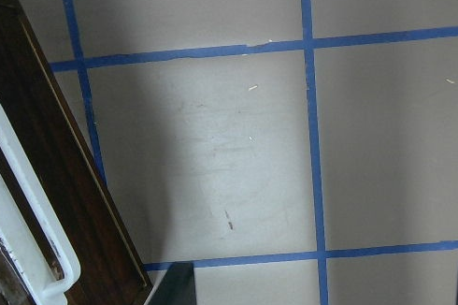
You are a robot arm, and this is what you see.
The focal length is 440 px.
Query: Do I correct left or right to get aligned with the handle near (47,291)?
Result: Left.
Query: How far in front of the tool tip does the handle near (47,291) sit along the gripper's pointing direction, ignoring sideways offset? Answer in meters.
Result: Around 0.149 meters.
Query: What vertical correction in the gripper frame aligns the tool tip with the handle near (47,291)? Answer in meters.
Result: 0.091 meters down.
